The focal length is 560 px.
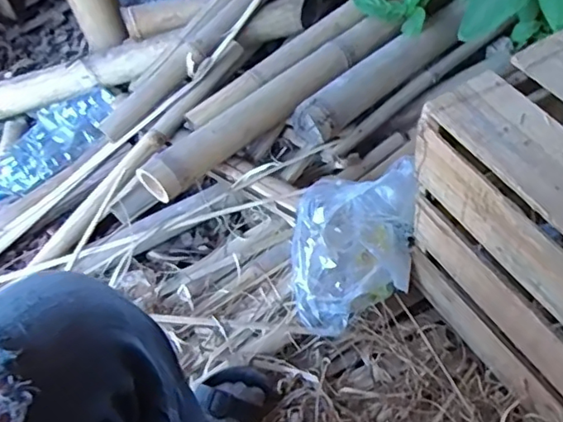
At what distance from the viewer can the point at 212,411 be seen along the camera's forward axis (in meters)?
0.719

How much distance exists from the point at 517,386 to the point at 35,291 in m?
0.576

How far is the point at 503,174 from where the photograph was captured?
1.718ft

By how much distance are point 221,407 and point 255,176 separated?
39.7cm

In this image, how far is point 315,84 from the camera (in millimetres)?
1017

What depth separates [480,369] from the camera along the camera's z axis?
744 mm

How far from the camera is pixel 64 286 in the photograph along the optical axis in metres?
0.385

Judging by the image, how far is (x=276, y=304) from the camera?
875 millimetres

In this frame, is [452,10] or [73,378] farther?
[452,10]

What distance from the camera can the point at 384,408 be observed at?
2.452 ft

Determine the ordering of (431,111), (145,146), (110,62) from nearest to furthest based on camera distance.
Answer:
(431,111) → (145,146) → (110,62)

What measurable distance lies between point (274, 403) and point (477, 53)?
81.7 cm

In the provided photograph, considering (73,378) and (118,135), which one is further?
(118,135)

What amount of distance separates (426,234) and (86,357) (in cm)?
48.5

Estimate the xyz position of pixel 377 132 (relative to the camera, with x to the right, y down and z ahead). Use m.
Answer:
(0.179, -0.143, 1.021)

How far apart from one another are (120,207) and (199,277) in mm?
226

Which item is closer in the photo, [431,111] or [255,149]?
[431,111]

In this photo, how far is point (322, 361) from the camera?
0.792 meters

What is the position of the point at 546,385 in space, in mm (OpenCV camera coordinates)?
(329, 217, 646)

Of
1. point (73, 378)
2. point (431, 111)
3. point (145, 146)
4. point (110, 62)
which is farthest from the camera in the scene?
point (110, 62)

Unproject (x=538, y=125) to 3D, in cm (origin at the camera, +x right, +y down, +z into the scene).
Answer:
(26.5, -8.8, 55.1)

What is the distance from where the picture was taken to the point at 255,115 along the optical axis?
0.956 metres

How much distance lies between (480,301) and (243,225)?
1.491ft
